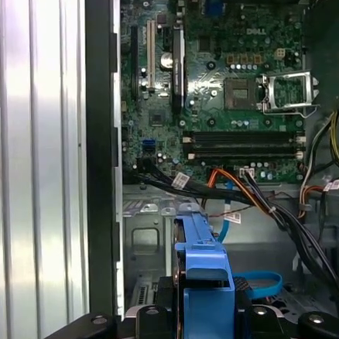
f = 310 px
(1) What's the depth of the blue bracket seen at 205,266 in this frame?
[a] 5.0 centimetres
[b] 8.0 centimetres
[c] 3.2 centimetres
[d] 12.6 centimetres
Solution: d
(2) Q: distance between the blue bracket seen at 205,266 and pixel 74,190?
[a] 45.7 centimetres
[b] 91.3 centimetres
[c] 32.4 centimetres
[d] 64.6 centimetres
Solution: c
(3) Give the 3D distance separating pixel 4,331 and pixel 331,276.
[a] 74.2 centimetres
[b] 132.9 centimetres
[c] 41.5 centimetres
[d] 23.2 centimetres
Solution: c
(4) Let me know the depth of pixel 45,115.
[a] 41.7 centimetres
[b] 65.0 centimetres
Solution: a
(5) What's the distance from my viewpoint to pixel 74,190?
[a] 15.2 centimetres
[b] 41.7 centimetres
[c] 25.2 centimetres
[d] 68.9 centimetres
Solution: b
